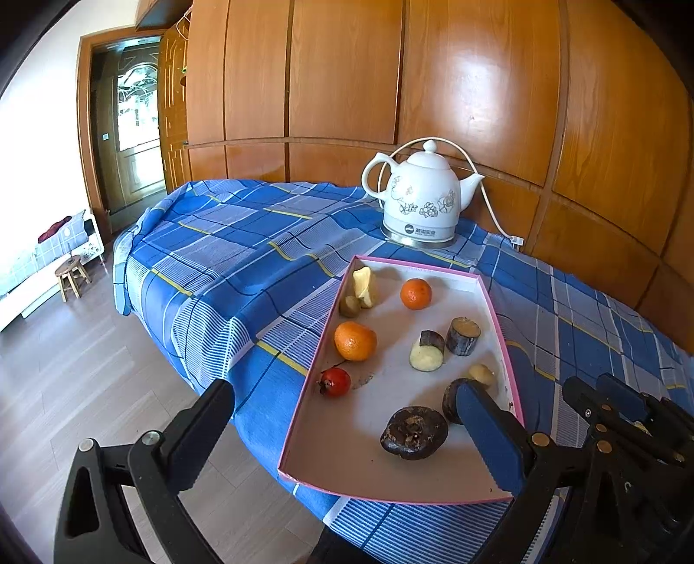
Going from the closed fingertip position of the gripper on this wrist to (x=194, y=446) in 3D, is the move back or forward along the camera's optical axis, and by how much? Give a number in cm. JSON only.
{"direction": "back", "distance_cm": 6.5}

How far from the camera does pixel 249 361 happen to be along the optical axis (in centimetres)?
26.2

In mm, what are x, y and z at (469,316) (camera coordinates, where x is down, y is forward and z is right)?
(18, 317, 161)

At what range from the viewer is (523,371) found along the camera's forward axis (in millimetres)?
232

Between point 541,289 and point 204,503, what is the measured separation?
3.091 ft

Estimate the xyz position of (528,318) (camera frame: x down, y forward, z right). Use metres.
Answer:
(0.023, 0.327, 0.272)

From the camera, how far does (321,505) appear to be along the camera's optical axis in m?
0.170

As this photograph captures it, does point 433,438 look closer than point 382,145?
Yes

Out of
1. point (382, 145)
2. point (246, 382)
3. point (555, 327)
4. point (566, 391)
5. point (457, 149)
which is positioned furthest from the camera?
point (382, 145)

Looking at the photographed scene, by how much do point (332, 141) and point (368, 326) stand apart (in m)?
0.618

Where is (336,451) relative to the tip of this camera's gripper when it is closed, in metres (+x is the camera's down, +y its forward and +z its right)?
(0.081, 0.055, -0.006)

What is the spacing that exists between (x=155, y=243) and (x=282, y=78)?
638 mm

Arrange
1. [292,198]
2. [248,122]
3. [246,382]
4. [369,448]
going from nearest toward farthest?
[369,448] < [246,382] < [292,198] < [248,122]

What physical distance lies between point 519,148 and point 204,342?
0.678 meters

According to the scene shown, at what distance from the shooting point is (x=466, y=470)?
168 mm

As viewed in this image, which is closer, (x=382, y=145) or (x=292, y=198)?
(x=382, y=145)

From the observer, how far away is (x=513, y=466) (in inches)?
2.22

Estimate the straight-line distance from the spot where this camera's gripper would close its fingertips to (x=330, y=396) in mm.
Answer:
104

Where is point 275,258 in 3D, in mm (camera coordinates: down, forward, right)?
(-69, 405, -109)

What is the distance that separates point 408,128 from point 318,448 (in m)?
0.667

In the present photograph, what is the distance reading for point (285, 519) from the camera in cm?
50.3

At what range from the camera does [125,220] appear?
8.526 ft

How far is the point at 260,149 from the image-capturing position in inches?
32.02

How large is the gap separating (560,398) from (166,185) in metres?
3.109

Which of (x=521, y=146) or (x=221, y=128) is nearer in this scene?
(x=521, y=146)

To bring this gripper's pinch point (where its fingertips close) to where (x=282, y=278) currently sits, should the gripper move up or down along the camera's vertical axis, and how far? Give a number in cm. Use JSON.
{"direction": "up", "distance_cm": 6.5}

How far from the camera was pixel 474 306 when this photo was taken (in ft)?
1.088
